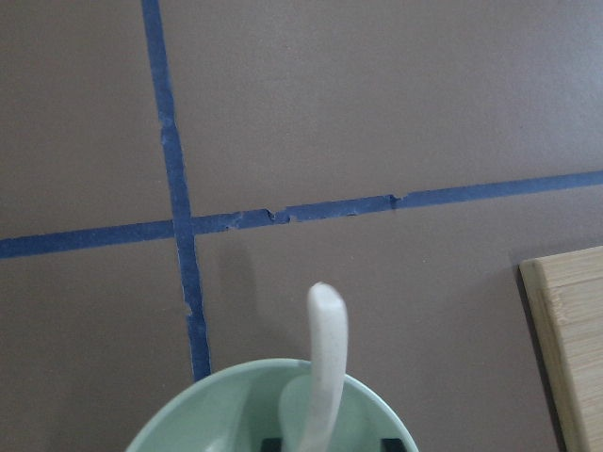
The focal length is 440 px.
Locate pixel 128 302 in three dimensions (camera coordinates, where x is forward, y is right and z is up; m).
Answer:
(0.225, -0.089, -0.038)

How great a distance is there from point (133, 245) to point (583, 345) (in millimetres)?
270

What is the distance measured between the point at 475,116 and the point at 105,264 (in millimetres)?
251

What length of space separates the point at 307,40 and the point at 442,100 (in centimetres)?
9.8

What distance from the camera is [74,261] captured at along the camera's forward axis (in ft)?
0.730

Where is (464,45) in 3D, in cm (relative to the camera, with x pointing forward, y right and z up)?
(31.0, 11.5, 13.0)

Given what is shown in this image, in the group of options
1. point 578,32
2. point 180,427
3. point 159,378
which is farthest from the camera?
point 578,32

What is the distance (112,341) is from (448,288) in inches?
7.61

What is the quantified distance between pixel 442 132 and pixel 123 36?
8.08 inches

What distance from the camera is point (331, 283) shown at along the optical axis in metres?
0.253

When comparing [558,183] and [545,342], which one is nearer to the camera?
[545,342]

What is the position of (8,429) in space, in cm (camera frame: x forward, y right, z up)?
(20.2, -13.6, -9.4)

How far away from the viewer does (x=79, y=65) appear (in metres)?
0.242

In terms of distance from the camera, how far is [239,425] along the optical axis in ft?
0.673

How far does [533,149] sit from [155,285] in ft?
0.871

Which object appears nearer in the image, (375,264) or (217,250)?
(217,250)

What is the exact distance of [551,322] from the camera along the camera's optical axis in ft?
0.876

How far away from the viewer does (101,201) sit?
231 millimetres

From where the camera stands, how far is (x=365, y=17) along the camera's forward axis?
294mm

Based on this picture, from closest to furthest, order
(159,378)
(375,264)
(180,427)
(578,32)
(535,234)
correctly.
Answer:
(180,427), (159,378), (375,264), (535,234), (578,32)

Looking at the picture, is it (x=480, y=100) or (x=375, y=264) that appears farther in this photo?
(x=480, y=100)

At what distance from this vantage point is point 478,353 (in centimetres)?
26.6

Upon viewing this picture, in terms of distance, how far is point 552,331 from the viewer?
267 millimetres
